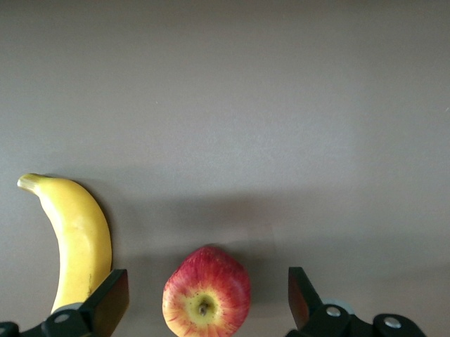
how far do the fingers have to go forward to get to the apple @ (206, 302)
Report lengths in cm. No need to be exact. Close to 3 centimeters.
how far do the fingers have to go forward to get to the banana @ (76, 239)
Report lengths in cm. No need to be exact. Close to 6 centimeters.
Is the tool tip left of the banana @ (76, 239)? no
